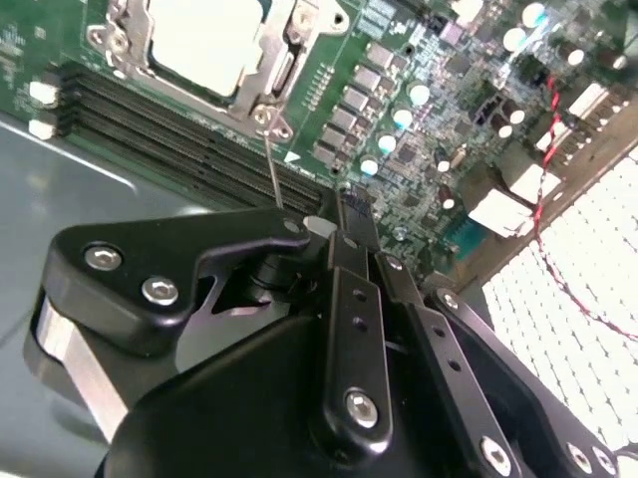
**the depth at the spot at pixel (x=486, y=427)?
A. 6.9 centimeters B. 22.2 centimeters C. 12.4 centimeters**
A. 6.9 centimeters

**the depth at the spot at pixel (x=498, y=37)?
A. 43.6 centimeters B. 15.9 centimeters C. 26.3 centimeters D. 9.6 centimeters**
B. 15.9 centimeters

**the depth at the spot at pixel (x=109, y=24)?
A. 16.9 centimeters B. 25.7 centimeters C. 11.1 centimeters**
A. 16.9 centimeters

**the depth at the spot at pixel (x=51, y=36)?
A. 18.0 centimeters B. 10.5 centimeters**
A. 18.0 centimeters

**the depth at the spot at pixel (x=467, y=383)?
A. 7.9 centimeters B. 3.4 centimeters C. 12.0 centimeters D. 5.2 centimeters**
A. 7.9 centimeters

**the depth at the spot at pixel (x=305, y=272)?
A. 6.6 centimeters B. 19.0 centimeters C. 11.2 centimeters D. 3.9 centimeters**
C. 11.2 centimeters

